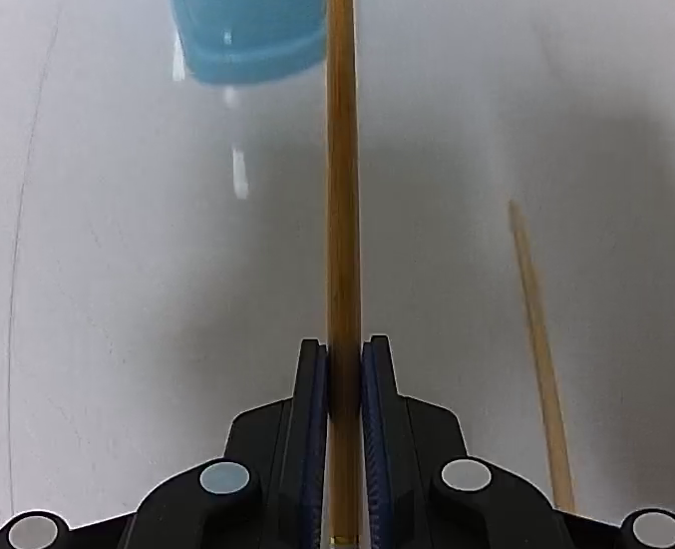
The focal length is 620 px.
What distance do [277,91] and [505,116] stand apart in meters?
0.111

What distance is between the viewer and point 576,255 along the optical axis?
265 millimetres

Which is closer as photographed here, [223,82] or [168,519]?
[168,519]

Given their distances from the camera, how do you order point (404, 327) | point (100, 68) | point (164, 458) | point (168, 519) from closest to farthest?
point (168, 519) → point (164, 458) → point (404, 327) → point (100, 68)

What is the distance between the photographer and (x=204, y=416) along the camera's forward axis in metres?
0.226

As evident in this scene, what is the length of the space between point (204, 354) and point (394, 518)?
0.555 feet

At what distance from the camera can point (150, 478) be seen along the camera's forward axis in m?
0.216

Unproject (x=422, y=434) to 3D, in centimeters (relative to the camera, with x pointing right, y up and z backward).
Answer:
(1.3, -2.5, -9.2)

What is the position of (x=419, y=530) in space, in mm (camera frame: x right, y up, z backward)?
(10, -33, -75)

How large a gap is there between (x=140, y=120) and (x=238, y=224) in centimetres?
7.1

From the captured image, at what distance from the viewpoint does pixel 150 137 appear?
0.265m

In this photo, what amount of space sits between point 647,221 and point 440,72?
0.128 meters

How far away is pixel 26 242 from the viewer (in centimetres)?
24.3

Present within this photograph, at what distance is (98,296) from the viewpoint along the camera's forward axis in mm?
238

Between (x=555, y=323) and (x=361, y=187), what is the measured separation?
0.338 feet

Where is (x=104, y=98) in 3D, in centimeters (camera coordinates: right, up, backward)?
(-11.1, 8.2, -27.0)

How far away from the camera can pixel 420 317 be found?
248 millimetres

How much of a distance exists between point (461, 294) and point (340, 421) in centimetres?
14.8

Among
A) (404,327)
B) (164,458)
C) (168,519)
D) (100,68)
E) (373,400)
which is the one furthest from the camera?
(100,68)

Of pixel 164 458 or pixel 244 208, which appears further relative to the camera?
pixel 244 208

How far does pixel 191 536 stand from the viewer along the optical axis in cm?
6.9

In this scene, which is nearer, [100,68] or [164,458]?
[164,458]

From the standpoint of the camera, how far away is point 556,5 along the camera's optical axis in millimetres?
320
